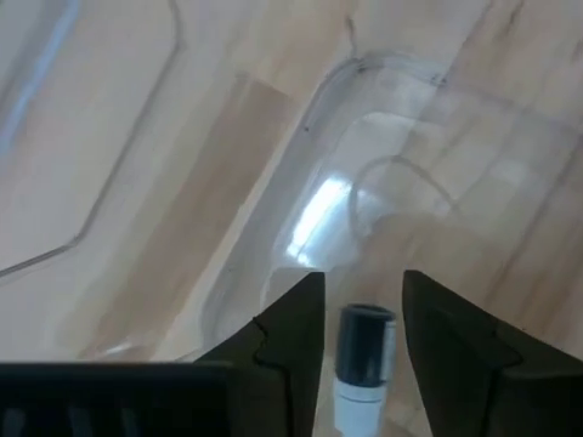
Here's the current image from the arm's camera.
the depth at the tiny dark-capped food coloring bottle seen at (x=364, y=356) (centimeters)? Return JSON.
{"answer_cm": 12.3}

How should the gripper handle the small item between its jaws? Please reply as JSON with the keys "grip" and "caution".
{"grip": "close both jaws gently on its sides", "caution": "keep it upright and avoid squeezing hard"}

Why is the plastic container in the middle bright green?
It isn't green; the container is clear, and the surface beneath shows through it.

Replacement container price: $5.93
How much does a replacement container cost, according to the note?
A replacement container costs $5.93.

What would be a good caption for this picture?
A black gripper reaches around a small dark-topped object beside a clear container.

